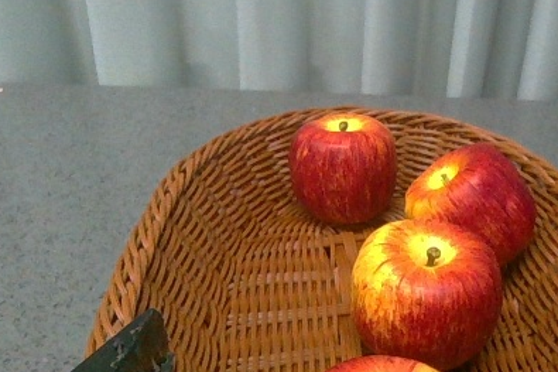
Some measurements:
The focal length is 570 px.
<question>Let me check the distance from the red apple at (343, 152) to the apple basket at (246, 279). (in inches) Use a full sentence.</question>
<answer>The red apple at (343, 152) and the apple basket at (246, 279) sit about 3.8 in from each other.</answer>
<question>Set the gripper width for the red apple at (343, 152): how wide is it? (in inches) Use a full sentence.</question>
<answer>Edge to edge, the red apple at (343, 152) spans 2.6 in.</answer>
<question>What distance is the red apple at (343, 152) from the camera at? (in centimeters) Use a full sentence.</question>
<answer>The camera is separated from the red apple at (343, 152) by 34.0 cm.</answer>
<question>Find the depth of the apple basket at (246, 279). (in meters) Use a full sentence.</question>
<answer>The apple basket at (246, 279) lies at roughly 0.334 m from the camera.</answer>
